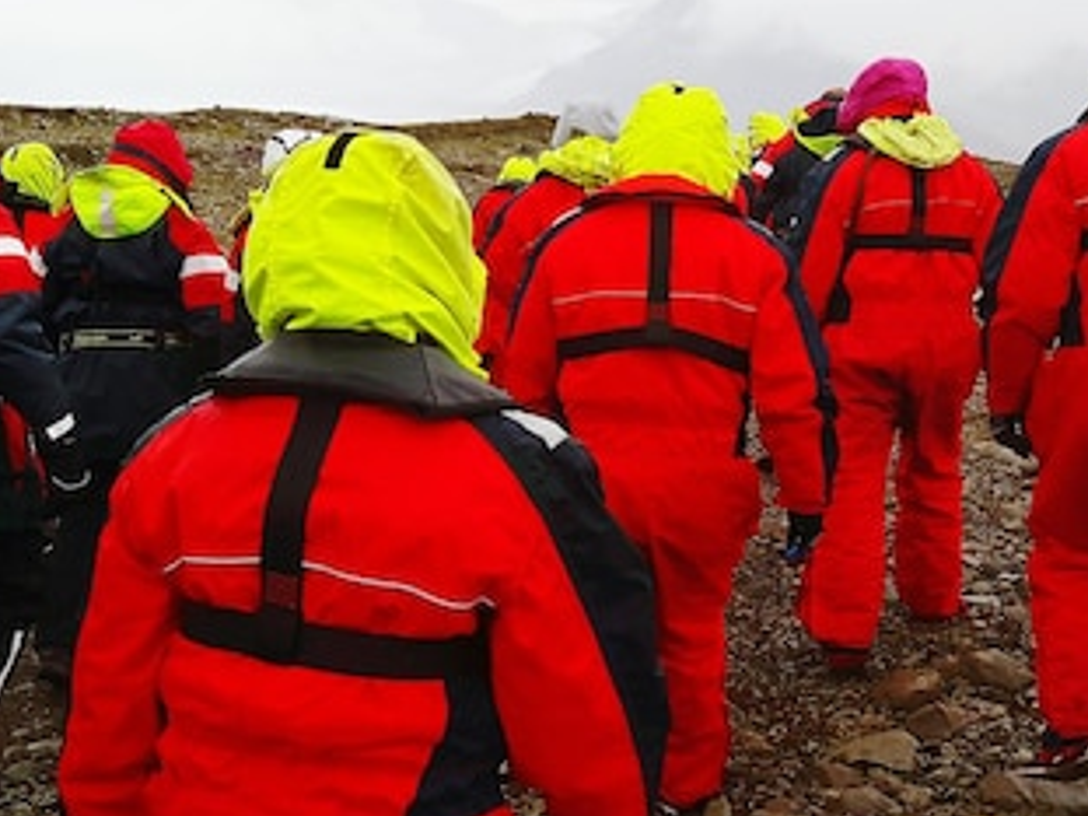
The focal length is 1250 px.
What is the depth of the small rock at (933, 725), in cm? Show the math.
Edges: (905, 721), (970, 721)
Actual span ~ 31.6 cm
Apparent span = 970 - 905 = 65 px
Depth = focal length * actual span / apparent span = 1250 * 31.6 / 65 = 607.7 cm
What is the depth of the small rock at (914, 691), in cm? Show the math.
Edges: (876, 689), (941, 688)
Actual span ~ 33.7 cm
Apparent span = sqrt((941 - 876)**2 + (689 - 688)**2) = 65 px
Depth = focal length * actual span / apparent span = 1250 * 33.7 / 65 = 648.1 cm
